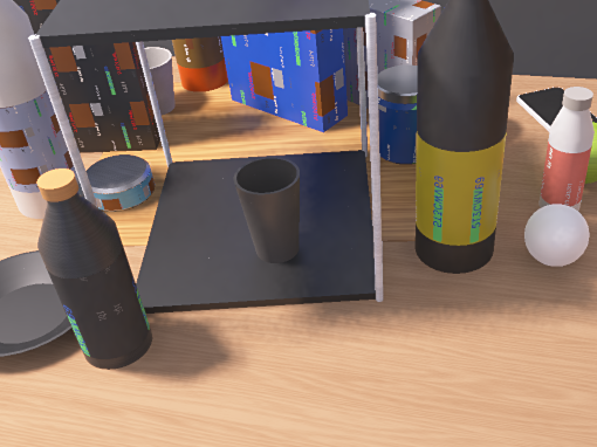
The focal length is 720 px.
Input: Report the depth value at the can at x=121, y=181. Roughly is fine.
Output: 0.90 m.
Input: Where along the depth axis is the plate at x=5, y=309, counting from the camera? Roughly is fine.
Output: 0.79 m.
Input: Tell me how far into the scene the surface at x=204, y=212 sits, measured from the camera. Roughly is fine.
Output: 0.88 m.
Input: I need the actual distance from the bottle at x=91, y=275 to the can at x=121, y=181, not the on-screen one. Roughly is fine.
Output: 0.29 m.
